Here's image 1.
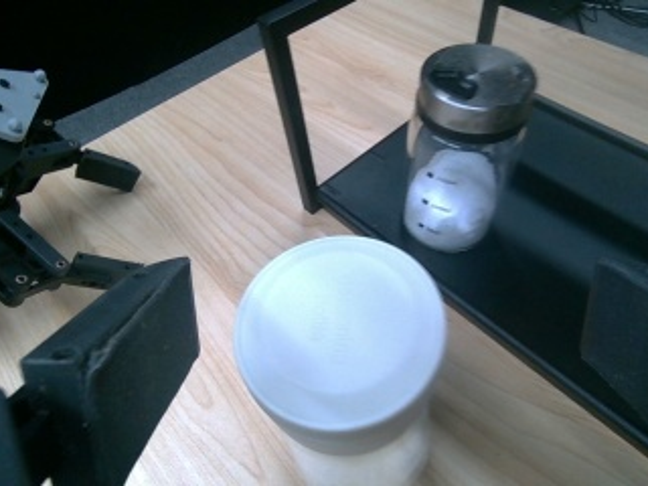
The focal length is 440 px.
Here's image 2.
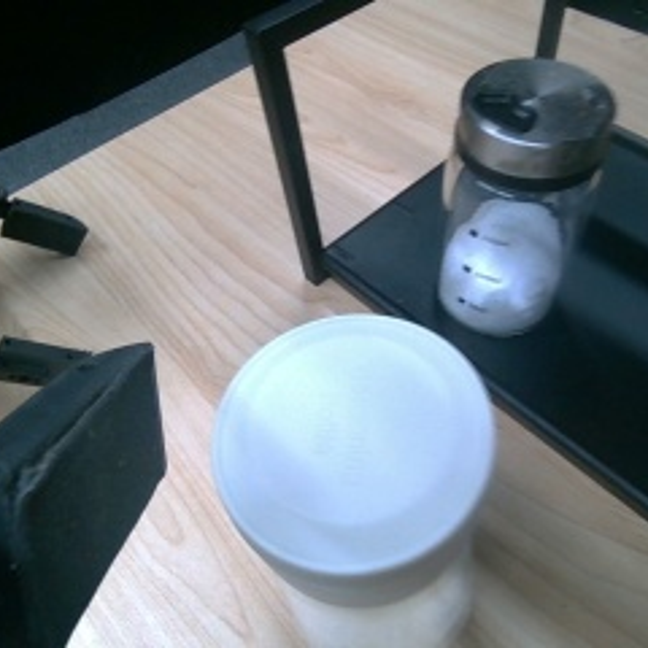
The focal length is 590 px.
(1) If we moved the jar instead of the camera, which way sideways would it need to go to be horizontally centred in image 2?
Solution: left
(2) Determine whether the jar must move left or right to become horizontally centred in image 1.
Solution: left
